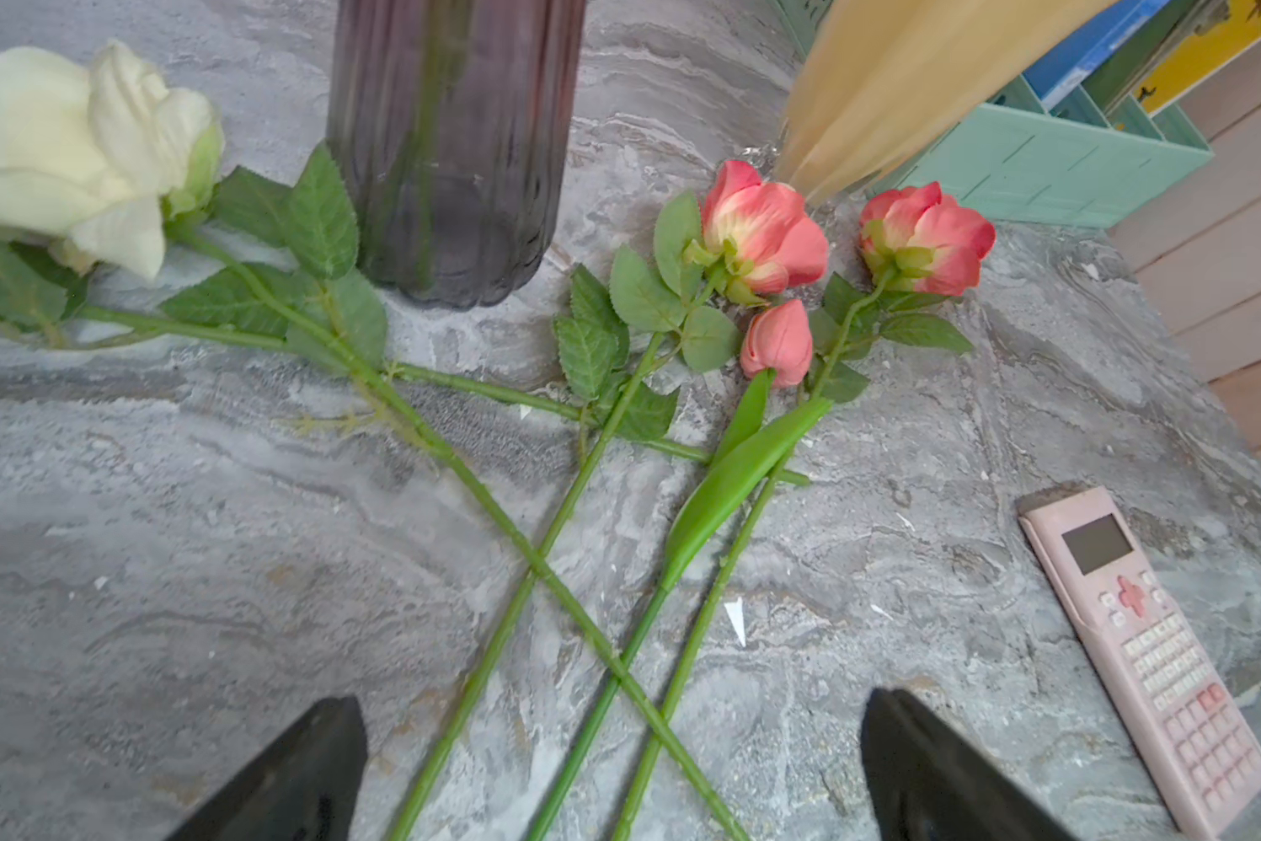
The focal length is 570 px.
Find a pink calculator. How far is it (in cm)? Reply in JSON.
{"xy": [1208, 764], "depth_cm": 29.3}
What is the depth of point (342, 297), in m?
0.241
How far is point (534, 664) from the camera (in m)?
0.218
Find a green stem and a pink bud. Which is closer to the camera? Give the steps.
Green stem: at (663, 588), depth ~ 23.9 cm
Pink bud: at (781, 332), depth ~ 28.9 cm
Comparison: 23.9 < 28.9
Closer to the camera: green stem
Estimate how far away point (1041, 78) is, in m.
0.392
